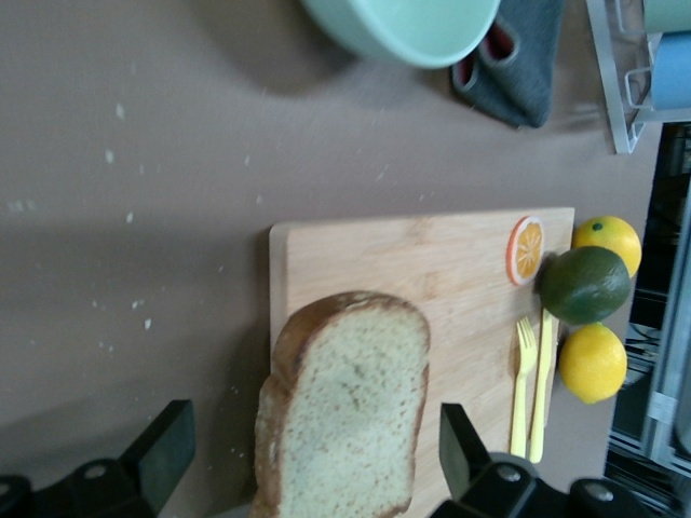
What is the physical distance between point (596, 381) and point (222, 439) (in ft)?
1.315

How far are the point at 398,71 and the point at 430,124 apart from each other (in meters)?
0.042

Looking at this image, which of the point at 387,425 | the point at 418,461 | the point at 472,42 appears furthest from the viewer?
the point at 418,461

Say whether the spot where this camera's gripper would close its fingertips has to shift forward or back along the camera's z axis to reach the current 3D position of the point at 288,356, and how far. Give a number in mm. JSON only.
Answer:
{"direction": "forward", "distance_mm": 27}

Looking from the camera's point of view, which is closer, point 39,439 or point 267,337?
point 39,439

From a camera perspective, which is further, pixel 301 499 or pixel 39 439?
pixel 301 499

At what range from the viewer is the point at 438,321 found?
0.287 metres

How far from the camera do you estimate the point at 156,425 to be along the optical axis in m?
0.129

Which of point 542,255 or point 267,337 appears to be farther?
point 542,255

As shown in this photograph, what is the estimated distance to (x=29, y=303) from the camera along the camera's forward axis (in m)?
0.148

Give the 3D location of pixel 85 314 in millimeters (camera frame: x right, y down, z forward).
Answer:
(-101, 21, 160)

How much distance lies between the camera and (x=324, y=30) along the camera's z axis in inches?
8.13

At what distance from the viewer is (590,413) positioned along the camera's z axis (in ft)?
1.901

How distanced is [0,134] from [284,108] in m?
0.110

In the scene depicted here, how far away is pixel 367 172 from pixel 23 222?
0.163 meters

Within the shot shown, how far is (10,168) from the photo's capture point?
139 mm

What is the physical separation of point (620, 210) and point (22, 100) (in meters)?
0.604

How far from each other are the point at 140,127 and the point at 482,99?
21.7 centimetres

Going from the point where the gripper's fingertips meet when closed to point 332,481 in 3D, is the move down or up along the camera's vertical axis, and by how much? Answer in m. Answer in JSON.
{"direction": "down", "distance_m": 0.056}

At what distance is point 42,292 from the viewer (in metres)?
0.150

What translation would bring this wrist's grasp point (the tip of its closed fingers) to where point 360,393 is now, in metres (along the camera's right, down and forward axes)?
(0.017, 0.010, 0.057)

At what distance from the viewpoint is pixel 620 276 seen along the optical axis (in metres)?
0.336

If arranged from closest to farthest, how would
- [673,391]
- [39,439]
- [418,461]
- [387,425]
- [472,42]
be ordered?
[39,439]
[472,42]
[387,425]
[418,461]
[673,391]

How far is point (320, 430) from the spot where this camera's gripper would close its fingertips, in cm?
4.9

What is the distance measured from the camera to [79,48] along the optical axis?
0.146 m

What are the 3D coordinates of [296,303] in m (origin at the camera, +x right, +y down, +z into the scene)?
(-0.025, 0.021, 0.206)

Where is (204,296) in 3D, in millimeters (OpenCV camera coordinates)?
(-65, 16, 190)
